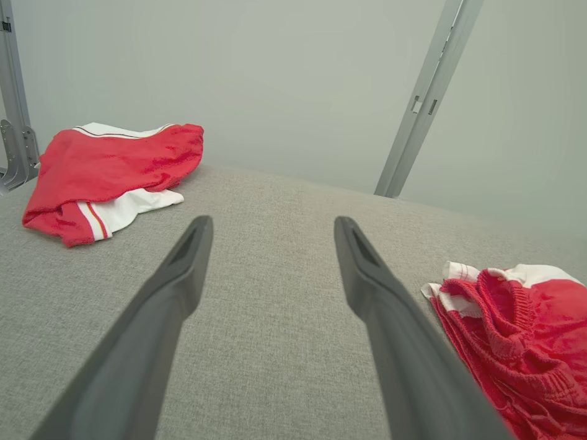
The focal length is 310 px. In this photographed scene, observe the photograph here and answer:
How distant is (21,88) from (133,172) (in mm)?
594

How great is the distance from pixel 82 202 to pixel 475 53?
75.9 centimetres

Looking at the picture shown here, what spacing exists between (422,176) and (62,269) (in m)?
0.75

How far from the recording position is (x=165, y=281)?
7.9 centimetres

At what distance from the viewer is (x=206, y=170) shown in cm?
42.9

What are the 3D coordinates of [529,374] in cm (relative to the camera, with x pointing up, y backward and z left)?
(-10.8, -22.3, -16.5)

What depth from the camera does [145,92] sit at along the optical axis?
0.64m

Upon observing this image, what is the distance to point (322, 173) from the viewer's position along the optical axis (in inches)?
29.36

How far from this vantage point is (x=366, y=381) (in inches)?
8.62

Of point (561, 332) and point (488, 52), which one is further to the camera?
point (488, 52)

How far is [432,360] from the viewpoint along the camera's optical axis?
6.5 cm

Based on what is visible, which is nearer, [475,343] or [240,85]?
[475,343]

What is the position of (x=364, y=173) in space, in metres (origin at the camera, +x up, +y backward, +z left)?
(0.113, -0.750, -0.171)

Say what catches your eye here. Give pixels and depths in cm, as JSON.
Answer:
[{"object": "garment", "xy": [549, 343], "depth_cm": 24.9}]

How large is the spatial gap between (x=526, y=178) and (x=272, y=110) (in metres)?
0.64

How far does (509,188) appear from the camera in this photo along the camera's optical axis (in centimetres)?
78.3

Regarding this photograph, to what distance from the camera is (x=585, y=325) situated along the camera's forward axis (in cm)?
25.1

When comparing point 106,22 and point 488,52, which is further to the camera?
point 488,52
